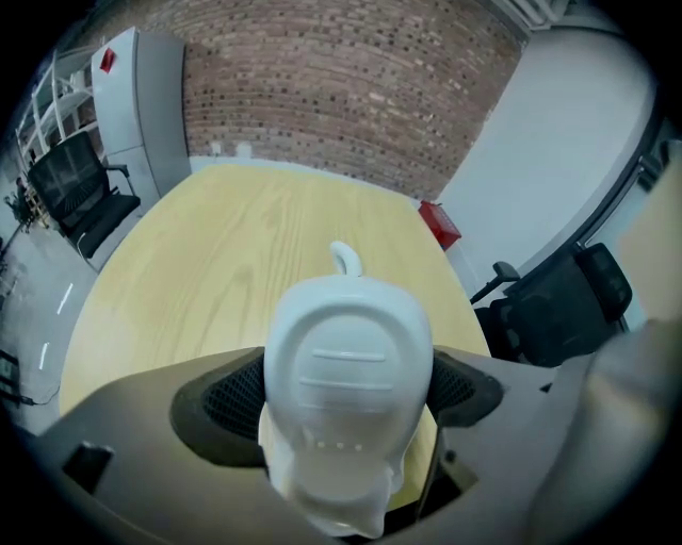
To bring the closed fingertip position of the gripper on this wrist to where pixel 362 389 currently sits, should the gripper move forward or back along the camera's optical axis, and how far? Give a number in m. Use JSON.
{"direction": "back", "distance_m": 0.037}

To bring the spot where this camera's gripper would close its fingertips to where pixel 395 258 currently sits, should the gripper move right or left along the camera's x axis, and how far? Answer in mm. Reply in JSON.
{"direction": "right", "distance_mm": 78}

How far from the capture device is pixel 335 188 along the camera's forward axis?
1.187 ft

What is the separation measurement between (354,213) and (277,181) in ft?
0.634

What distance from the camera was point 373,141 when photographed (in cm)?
112.9

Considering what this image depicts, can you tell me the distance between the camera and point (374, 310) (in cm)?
7.3

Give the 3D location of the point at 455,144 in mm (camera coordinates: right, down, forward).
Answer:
(1018, -1166, 1072)

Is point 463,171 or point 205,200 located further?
point 463,171

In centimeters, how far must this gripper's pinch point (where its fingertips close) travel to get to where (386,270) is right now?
14.7

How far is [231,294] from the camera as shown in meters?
0.153

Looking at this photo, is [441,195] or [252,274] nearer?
[252,274]

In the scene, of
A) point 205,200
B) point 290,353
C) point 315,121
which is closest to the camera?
point 290,353

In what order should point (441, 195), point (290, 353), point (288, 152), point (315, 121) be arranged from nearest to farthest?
point (290, 353) → point (315, 121) → point (288, 152) → point (441, 195)

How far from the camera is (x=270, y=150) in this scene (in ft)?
3.716

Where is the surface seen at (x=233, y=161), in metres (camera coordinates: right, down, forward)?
(-1.018, -1.013, 1.141)

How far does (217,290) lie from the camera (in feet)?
0.495

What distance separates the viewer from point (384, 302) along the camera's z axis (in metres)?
0.074

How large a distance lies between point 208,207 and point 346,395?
334 mm

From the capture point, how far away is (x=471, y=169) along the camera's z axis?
112.0cm

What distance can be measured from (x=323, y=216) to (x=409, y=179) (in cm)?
154.8

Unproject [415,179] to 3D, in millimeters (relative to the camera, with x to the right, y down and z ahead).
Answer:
(702, -915, 1405)

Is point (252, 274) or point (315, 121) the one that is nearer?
point (252, 274)

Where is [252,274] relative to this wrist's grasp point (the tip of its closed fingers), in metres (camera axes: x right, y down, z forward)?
(-0.117, -0.050, 0.065)

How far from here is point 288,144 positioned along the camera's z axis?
1110mm

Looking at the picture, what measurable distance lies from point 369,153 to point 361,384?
1594 mm

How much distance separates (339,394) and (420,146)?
1.719m

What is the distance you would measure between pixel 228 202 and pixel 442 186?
74.91 inches
